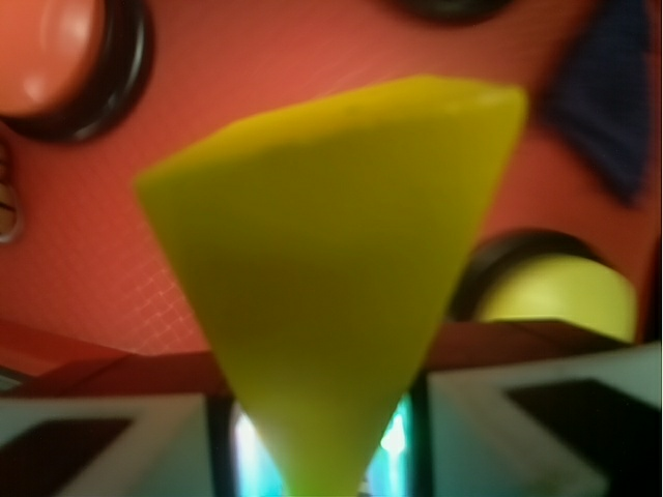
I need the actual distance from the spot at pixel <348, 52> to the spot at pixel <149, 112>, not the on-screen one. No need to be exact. 86 millimetres
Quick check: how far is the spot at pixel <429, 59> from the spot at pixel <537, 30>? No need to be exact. 47 millimetres
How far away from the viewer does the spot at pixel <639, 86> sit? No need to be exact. 122 millimetres
